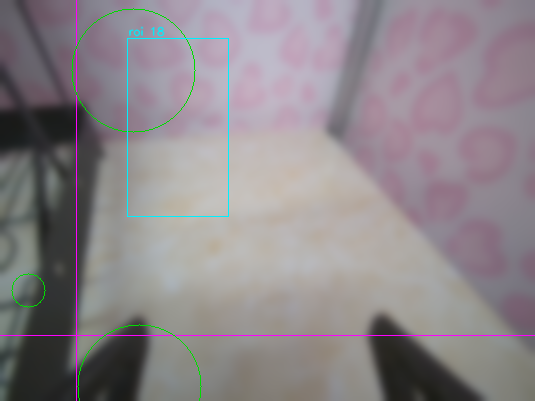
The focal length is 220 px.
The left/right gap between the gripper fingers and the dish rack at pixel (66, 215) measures 14.5 centimeters to the left.
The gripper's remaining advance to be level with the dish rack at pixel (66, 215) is 9.0 centimeters.
